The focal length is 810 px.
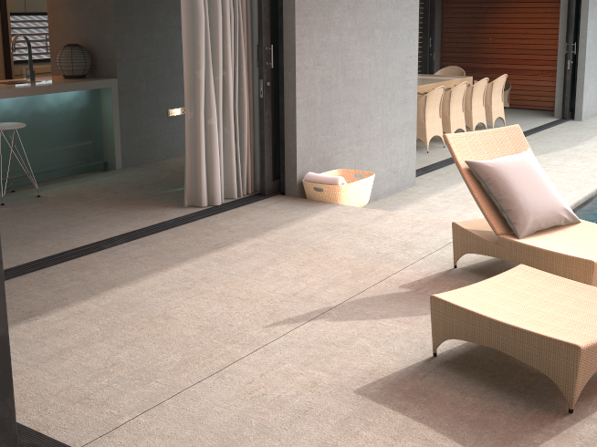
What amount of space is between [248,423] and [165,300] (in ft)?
4.83

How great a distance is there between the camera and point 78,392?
3.48m

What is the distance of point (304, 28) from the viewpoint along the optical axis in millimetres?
6628

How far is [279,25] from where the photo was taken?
6627 mm

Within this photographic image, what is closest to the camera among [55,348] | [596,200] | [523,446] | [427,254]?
[523,446]

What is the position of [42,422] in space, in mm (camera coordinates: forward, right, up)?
(3238, -1000, -776)

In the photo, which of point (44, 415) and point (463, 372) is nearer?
point (44, 415)

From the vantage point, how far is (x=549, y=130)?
1241 centimetres

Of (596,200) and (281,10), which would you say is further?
(596,200)

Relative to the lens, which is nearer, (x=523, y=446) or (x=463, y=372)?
(x=523, y=446)

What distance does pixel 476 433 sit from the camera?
3.10 m

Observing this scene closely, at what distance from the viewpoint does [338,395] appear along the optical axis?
3418 millimetres

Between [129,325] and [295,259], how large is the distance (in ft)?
4.48

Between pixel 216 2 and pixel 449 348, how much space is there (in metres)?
3.60

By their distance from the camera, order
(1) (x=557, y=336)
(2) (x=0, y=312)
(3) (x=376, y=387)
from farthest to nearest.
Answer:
(3) (x=376, y=387) → (1) (x=557, y=336) → (2) (x=0, y=312)

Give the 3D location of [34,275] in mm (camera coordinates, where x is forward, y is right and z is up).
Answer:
(4984, -1608, -310)

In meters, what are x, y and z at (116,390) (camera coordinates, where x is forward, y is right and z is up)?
(3.49, -0.77, -0.71)

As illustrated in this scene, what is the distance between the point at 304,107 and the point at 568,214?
8.73 feet

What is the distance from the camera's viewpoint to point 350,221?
20.1 feet

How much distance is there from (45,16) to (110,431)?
8.40 metres

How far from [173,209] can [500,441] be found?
12.9ft

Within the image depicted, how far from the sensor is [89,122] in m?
7.89

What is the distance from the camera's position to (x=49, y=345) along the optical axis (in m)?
3.96
